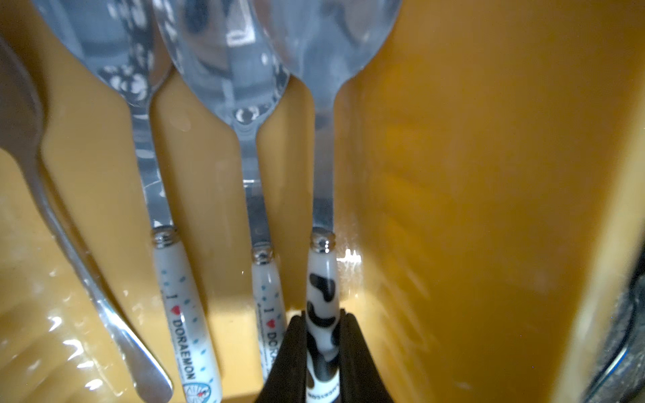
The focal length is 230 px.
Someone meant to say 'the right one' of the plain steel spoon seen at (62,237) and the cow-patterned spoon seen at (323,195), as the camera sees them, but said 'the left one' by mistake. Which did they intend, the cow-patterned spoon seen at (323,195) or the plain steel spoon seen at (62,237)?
The cow-patterned spoon.

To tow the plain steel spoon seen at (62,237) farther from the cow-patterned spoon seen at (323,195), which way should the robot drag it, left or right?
Left.

